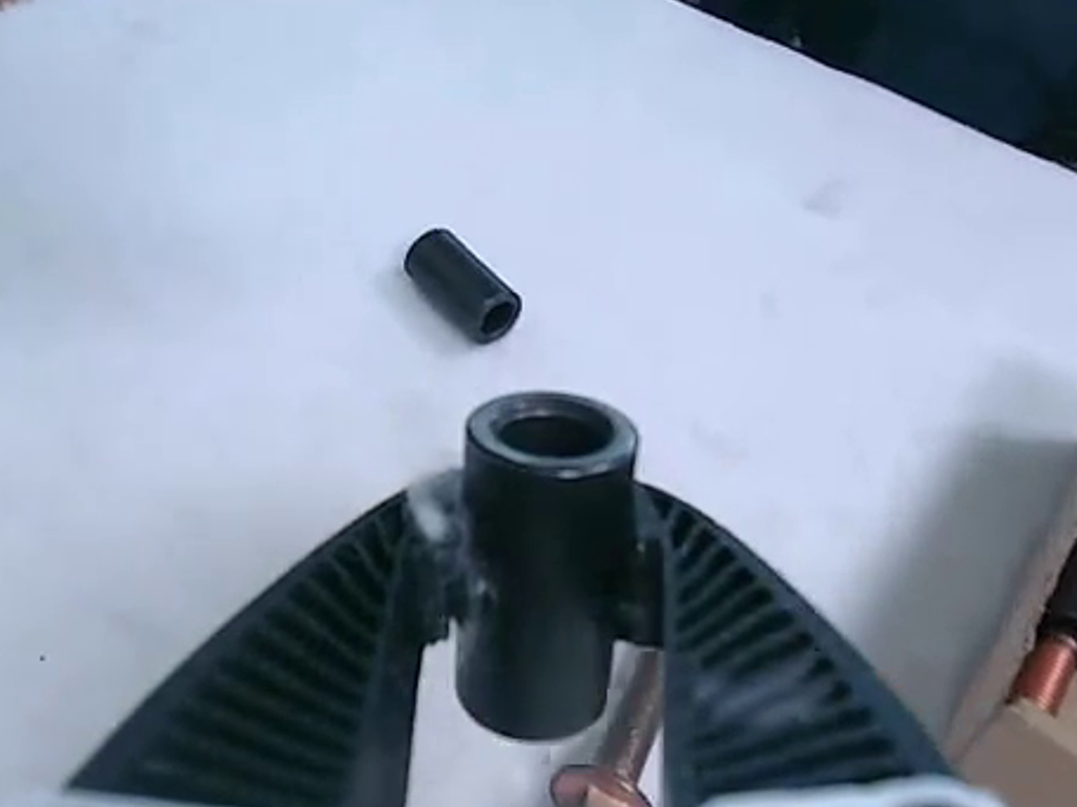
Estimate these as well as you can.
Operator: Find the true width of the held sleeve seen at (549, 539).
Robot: 1.9 cm
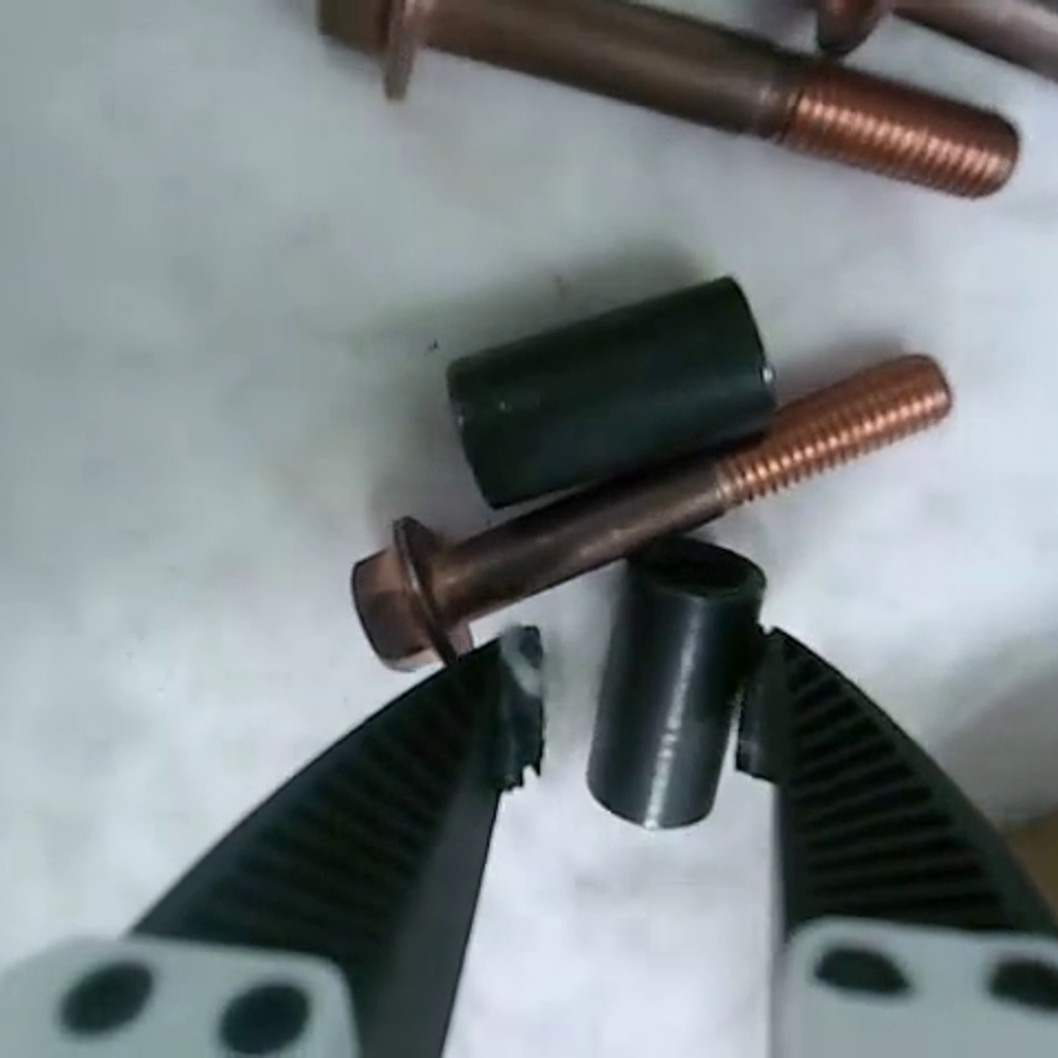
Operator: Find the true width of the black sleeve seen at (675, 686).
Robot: 1.7 cm
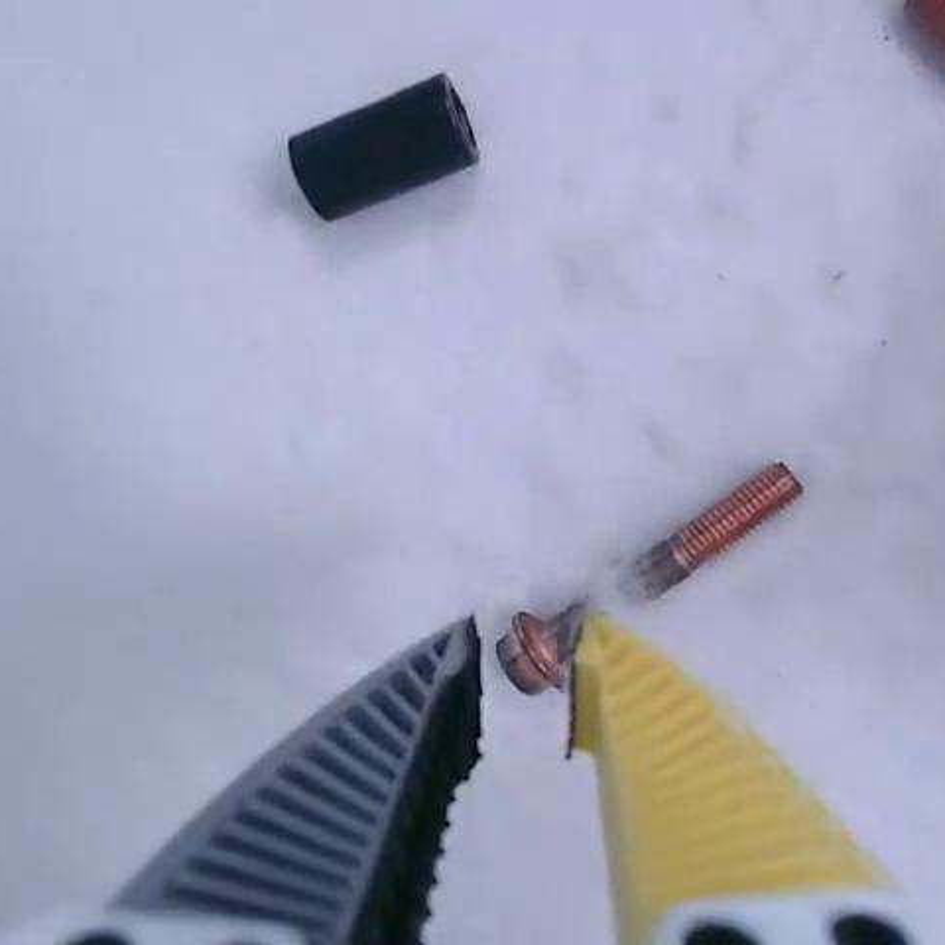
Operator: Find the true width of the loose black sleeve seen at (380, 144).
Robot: 1.7 cm
